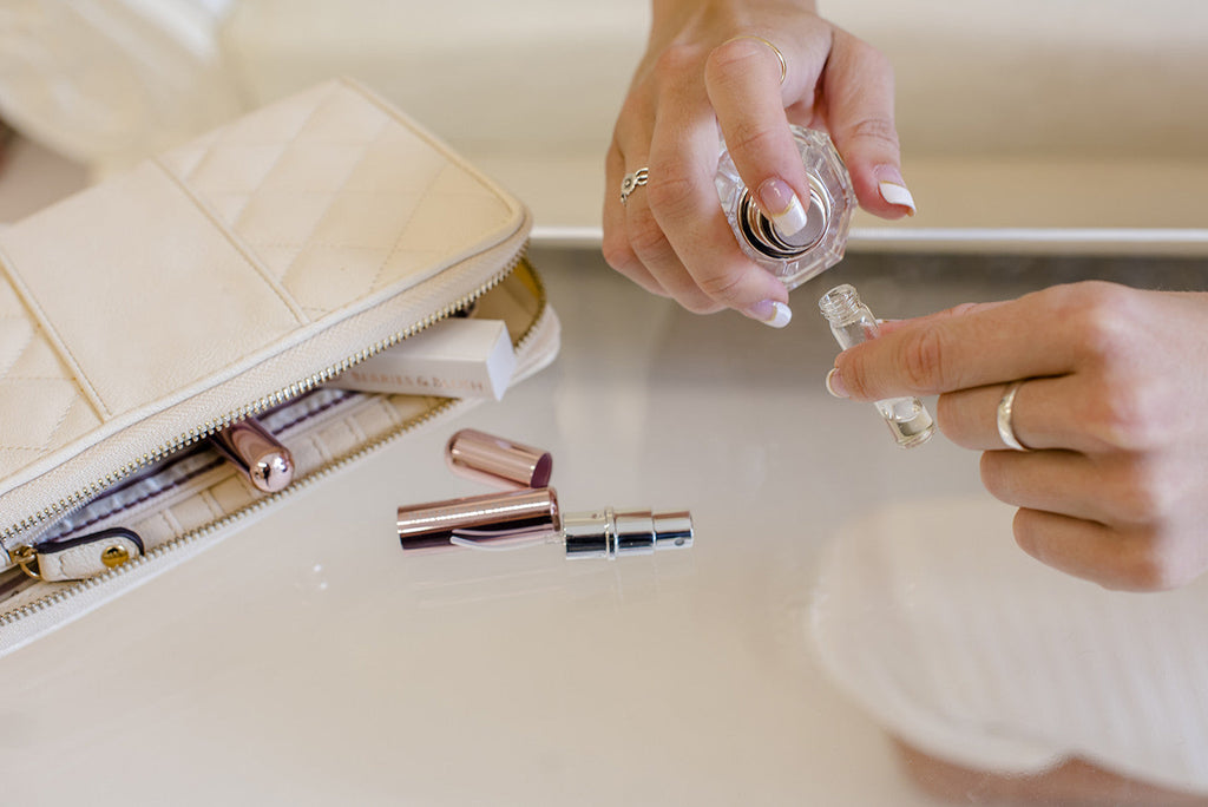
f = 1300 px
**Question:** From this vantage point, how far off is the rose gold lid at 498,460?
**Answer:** 39.4 centimeters

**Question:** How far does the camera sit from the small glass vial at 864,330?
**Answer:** 34.7 centimeters

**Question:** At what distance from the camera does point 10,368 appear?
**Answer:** 36.2 centimeters

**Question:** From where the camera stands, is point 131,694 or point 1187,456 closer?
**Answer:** point 1187,456

